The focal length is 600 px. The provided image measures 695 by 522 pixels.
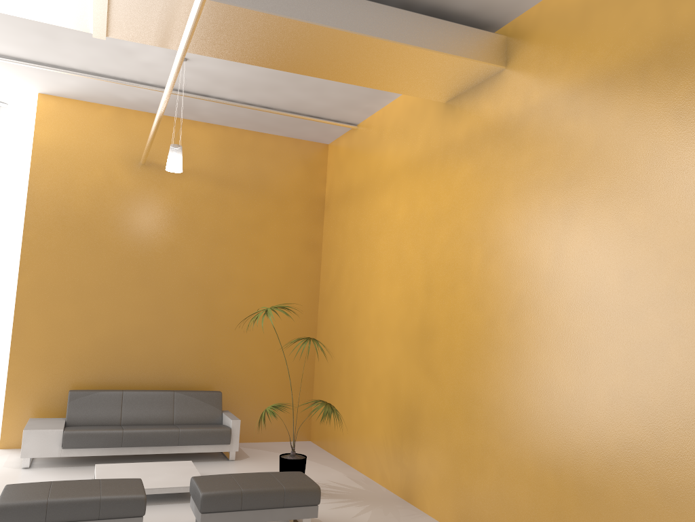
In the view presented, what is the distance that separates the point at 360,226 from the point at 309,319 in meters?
1.88

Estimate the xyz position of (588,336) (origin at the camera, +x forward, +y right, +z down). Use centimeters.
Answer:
(413, 166, 52)

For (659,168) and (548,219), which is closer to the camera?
(659,168)

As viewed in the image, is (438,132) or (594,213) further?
(438,132)

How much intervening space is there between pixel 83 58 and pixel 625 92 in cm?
552

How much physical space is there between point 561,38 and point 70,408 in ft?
21.9

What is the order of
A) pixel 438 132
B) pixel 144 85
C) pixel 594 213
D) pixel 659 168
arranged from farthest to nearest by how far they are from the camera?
pixel 144 85, pixel 438 132, pixel 594 213, pixel 659 168

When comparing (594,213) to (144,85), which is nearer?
(594,213)

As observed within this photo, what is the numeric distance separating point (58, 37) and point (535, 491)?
6.11 meters

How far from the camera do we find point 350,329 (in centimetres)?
791

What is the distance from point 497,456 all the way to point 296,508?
171 centimetres

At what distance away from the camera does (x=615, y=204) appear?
4.03 metres

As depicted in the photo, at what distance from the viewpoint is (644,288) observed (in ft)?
12.3

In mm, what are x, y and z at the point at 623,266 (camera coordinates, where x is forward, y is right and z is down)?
(3917, 1795, 33)

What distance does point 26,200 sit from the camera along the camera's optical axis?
7.66 m

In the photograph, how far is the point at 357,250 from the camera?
7943 millimetres

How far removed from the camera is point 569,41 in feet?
15.0

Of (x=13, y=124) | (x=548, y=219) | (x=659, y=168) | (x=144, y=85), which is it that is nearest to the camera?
(x=659, y=168)

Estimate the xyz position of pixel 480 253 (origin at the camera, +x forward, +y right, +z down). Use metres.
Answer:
(5.39, 1.19, -0.06)

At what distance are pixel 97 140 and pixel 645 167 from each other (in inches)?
267

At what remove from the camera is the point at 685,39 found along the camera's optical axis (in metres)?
3.65

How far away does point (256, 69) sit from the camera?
21.8 ft

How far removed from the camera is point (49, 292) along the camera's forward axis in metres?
7.69
